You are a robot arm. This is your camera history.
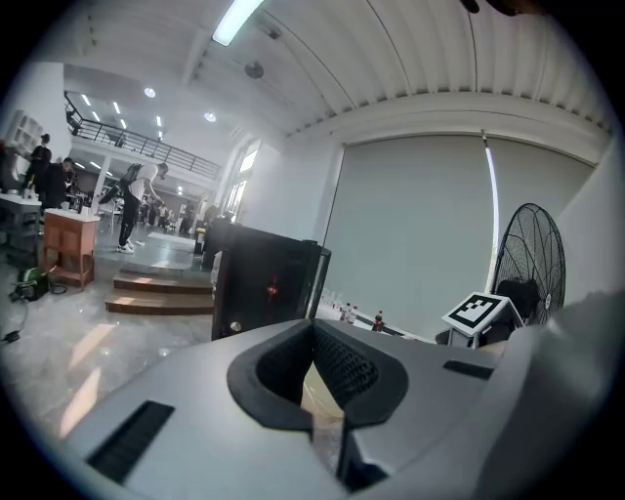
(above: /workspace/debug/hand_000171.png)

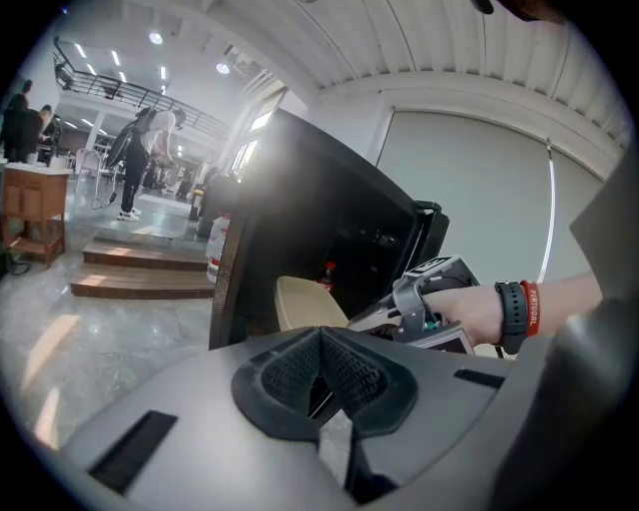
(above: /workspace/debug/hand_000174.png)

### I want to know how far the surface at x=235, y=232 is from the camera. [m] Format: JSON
{"answer_m": 0.21}

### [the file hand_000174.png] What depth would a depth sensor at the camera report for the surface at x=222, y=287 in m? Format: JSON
{"answer_m": 0.22}

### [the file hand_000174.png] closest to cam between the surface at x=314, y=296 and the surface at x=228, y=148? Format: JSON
{"answer": "surface at x=314, y=296"}

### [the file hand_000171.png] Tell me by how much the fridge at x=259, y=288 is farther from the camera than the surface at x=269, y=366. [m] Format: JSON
{"answer_m": 0.73}

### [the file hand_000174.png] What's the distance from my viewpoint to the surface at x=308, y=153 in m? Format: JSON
{"answer_m": 0.23}

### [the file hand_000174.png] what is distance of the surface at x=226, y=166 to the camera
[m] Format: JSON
{"answer_m": 3.45}

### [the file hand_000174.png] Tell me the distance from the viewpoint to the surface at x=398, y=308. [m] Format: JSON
{"answer_m": 0.15}

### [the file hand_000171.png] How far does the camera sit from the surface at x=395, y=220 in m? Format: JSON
{"answer_m": 1.57}

